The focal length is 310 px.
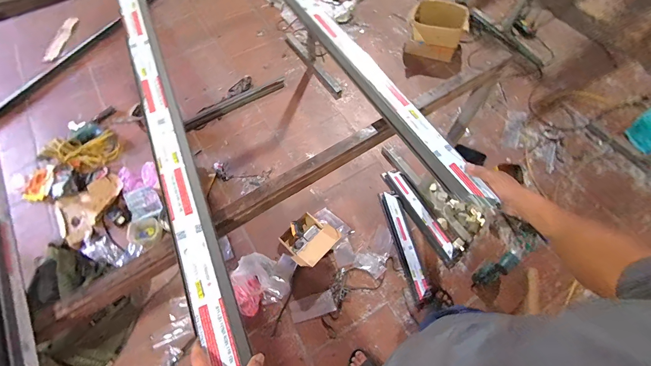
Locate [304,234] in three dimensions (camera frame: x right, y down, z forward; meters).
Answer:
(-0.102, 0.245, 1.499)

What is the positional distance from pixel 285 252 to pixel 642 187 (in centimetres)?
189.1

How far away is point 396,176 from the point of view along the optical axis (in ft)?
5.352

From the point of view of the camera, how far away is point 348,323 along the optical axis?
52.53 inches

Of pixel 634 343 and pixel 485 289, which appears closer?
pixel 634 343

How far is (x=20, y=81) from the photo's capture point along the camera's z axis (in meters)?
1.992

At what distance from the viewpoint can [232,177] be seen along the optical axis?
167.4cm

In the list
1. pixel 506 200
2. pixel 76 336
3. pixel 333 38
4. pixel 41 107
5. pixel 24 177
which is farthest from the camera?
pixel 41 107

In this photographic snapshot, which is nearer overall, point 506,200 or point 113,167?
point 506,200

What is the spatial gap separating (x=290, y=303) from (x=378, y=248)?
0.470 meters

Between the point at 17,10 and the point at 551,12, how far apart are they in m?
3.061

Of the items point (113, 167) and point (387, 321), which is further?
point (113, 167)

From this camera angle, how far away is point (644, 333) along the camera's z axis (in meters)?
0.228

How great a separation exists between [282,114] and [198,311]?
153.1 centimetres

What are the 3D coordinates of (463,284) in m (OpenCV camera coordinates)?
(0.621, 0.460, 1.410)

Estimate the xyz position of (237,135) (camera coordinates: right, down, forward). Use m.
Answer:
(-0.501, -0.269, 1.785)

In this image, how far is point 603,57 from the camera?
6.876ft

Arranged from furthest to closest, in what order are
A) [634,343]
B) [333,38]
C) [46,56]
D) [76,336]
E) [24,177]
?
[46,56]
[24,177]
[76,336]
[333,38]
[634,343]

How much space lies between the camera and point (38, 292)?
1.254m

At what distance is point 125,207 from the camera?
159.0cm

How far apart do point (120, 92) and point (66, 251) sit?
106.1 centimetres

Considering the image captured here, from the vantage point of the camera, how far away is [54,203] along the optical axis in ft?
5.280

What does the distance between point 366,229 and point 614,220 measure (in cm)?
124.6
